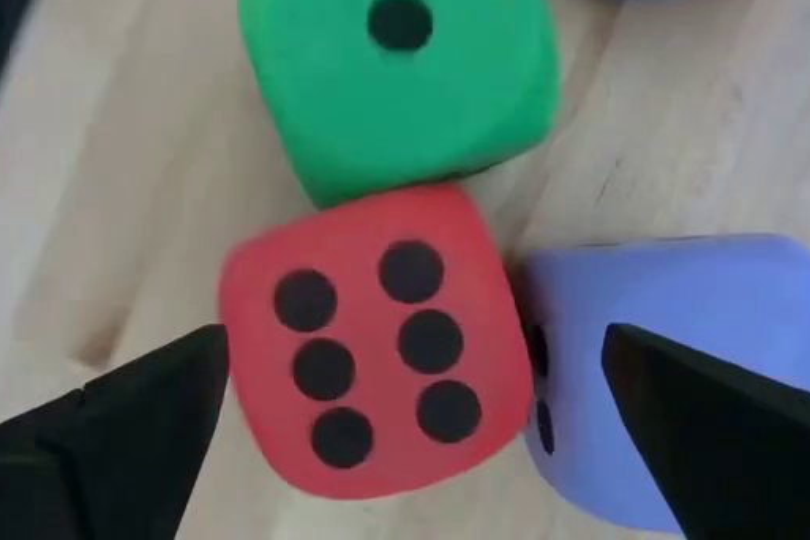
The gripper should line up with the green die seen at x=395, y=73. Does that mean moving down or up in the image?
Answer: up
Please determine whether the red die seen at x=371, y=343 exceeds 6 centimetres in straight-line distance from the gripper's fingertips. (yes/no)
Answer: No
